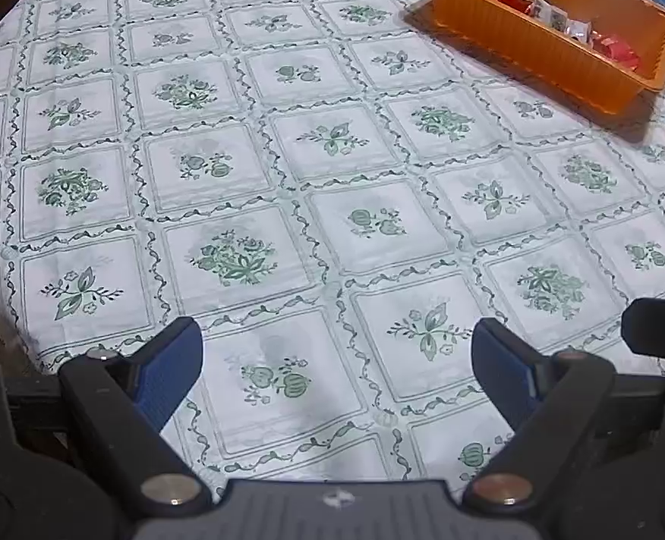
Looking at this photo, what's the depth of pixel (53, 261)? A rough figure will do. 347 millimeters
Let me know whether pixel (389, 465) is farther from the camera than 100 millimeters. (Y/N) Y
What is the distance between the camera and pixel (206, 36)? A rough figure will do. 504 millimeters
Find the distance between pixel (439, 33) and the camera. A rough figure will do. 547 millimeters
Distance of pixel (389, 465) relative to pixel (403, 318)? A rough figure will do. 96 millimeters
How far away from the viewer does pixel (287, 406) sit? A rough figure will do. 314 millimeters
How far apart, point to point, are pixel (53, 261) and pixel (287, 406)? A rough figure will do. 182 millimeters
